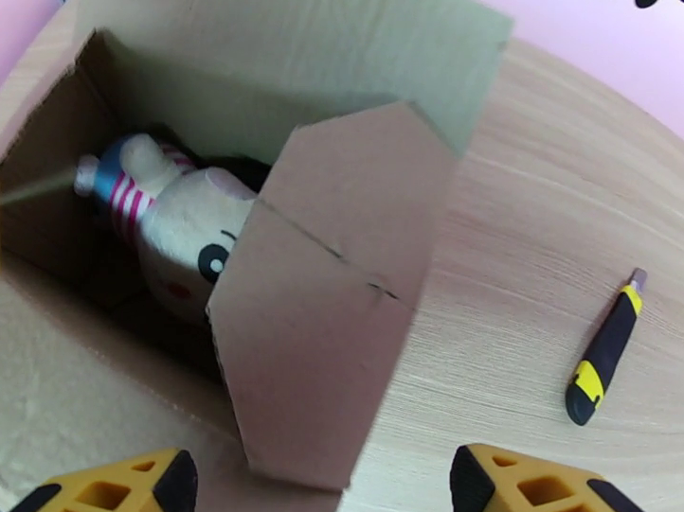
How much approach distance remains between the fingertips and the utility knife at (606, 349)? 0.152 m forward.
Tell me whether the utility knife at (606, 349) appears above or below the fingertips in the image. The utility knife at (606, 349) appears above the fingertips in the image.
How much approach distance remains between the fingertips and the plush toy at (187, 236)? 0.125 m forward.
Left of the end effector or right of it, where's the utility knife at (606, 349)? Easy: right.
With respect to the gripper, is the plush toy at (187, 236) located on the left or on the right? Left, as far as I can tell.
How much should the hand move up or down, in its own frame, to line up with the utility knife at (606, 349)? You'd move 0.101 m down.
